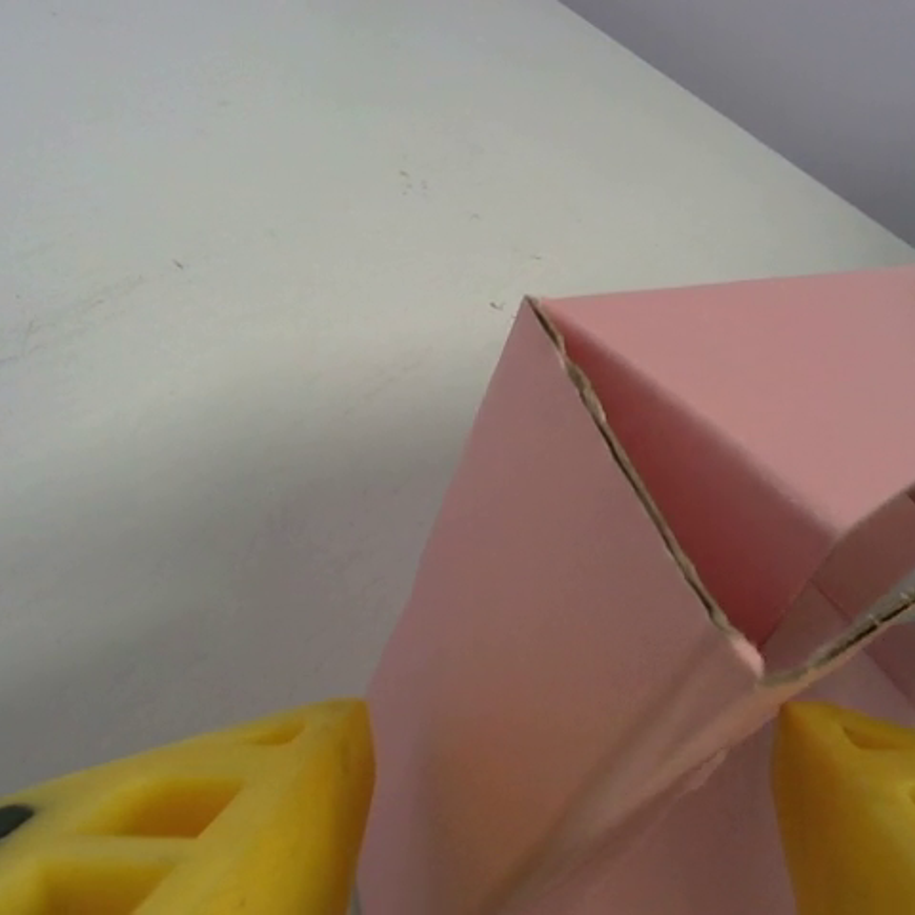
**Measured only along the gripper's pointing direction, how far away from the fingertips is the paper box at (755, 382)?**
14 mm forward.

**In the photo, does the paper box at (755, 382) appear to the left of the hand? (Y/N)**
N

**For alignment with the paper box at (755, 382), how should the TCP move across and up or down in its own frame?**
21 mm right, 42 mm up.

